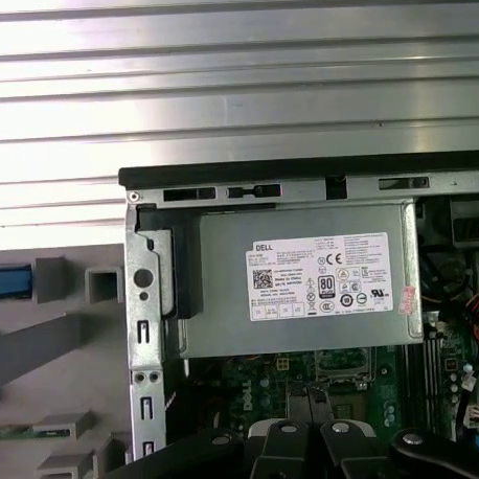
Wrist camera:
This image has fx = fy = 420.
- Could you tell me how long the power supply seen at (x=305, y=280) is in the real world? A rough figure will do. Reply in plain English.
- It's 12 centimetres long.
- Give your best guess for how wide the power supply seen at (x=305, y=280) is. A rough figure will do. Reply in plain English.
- It's about 8 centimetres across.
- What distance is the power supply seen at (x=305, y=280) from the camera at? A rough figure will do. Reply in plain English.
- Roughly 22 centimetres from the viewpoint.
